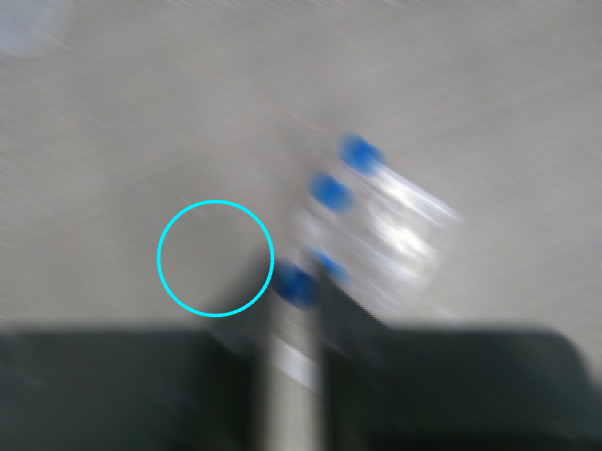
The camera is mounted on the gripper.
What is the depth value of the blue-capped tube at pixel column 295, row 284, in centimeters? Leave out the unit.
13.2
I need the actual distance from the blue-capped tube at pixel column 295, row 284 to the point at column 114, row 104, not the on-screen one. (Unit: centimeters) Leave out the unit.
20.5
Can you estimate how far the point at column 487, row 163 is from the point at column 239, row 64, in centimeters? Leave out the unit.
18.3
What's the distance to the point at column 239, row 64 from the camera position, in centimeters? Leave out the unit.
25.3
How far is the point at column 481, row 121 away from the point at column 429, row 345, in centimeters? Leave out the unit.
25.7
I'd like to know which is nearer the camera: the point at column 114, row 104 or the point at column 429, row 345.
point at column 429, row 345
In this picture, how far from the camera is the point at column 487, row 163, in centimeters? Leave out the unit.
24.8
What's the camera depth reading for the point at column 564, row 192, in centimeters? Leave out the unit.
24.7
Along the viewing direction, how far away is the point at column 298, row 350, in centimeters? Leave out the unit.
24.5
